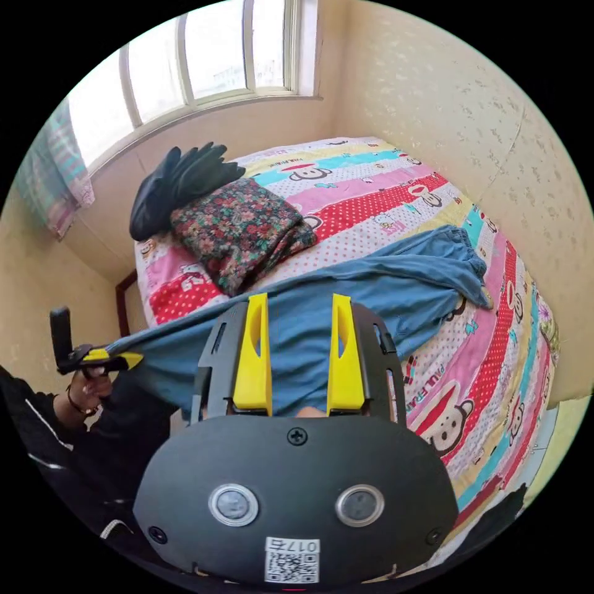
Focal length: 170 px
1. Please report the distance between the lens and the spot at pixel (427, 289). (Unit: mm) Digits only.
341
2. The spot at pixel (302, 385) closer than 700 mm to the lens? Reply YES or NO.
YES.
3. How far away from the viewer does the spot at pixel (302, 255) sit (mm)? Digits only.
398
4. Find the distance between the spot at pixel (412, 246) and the camera. (Unit: mm) Digits only.
409
